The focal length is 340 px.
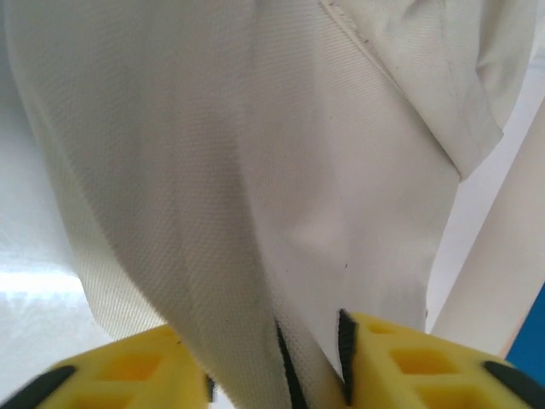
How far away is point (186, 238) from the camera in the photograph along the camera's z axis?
78 millimetres

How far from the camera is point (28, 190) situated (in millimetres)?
122

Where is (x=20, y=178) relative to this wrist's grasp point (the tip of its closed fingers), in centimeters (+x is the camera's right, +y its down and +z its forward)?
(-9.2, -4.4, 2.6)

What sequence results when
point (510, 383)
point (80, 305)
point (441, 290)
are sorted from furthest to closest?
point (441, 290) > point (80, 305) > point (510, 383)

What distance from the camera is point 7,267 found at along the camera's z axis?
0.127 metres

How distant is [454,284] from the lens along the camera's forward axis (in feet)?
2.337

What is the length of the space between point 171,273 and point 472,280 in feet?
2.534

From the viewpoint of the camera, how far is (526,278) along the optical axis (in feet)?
2.106

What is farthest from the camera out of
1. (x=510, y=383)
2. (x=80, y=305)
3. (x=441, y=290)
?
(x=441, y=290)

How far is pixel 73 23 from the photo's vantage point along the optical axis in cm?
9.8

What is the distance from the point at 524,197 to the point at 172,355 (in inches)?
31.45

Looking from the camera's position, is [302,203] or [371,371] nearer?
[371,371]

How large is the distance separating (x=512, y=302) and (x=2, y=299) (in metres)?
0.790

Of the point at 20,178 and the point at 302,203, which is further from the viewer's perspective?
the point at 302,203

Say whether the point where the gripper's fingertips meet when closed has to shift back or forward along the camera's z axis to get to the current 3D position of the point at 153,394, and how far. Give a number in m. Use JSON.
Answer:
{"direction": "back", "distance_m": 0.038}

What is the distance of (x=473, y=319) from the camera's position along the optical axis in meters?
0.680

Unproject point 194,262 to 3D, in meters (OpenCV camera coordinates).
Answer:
(-0.018, 0.013, 0.076)

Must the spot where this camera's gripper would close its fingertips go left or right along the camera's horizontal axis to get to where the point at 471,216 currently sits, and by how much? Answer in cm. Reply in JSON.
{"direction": "right", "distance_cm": 35.0}

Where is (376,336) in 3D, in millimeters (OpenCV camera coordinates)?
(23, 30, 74)

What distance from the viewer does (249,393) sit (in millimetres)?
70

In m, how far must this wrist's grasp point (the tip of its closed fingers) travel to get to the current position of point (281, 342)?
0.020

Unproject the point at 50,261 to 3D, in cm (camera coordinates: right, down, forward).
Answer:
(-9.1, 2.3, 13.6)

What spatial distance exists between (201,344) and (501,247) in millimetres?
770

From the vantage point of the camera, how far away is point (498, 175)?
61.6 cm

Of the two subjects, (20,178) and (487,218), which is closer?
(20,178)

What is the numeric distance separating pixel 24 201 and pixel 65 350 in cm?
7.7
